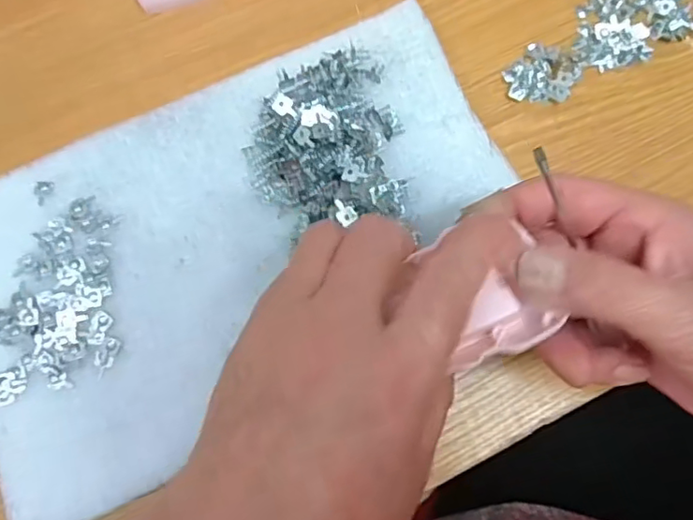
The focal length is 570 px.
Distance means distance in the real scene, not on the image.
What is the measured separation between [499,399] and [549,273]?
0.118 m

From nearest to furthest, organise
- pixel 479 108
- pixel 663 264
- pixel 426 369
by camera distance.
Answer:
pixel 426 369 < pixel 663 264 < pixel 479 108

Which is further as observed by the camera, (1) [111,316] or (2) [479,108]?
(2) [479,108]

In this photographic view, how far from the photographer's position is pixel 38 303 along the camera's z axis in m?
0.300

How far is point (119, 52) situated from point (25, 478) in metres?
0.244

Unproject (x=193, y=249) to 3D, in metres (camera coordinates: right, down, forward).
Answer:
(-0.084, -0.007, 0.308)

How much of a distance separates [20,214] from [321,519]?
0.242 m

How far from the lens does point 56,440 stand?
0.289 meters

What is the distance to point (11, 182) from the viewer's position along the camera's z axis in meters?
0.316

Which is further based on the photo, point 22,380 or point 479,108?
point 479,108

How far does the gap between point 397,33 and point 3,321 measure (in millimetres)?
273

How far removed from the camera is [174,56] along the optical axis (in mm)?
341

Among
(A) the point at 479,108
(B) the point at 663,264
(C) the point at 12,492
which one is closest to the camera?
(B) the point at 663,264

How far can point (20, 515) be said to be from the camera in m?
0.288

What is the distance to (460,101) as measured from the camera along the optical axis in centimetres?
32.7

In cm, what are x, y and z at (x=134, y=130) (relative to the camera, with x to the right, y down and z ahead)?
(-12.3, -7.6, 32.0)

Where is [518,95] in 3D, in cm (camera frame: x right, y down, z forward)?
(10.3, -10.0, 33.2)

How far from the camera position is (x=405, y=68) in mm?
328

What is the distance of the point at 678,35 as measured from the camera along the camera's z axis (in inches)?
13.58

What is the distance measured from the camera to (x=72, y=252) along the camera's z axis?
306mm

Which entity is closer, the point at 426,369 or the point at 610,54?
the point at 426,369

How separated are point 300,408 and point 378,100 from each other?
197mm
